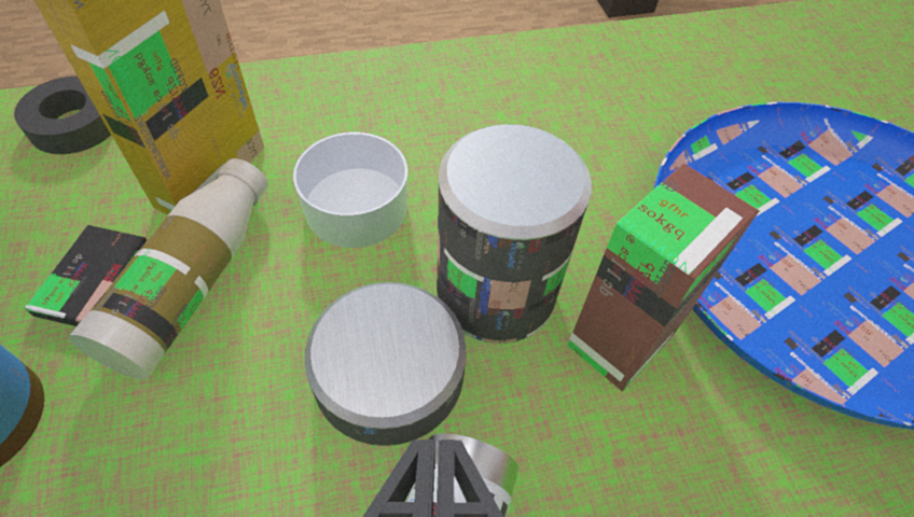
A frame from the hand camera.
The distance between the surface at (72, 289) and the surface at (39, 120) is 151 millimetres.
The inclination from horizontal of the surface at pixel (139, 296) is 18°.
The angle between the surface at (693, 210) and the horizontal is 0°.
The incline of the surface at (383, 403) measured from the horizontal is 0°.
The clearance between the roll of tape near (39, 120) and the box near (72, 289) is 82 millimetres.
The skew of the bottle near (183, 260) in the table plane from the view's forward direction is 16°.
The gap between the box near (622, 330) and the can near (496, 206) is 17 millimetres.
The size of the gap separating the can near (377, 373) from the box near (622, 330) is 63 millimetres.
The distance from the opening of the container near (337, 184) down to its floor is 32 millimetres.
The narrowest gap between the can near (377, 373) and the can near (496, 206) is 4 millimetres.
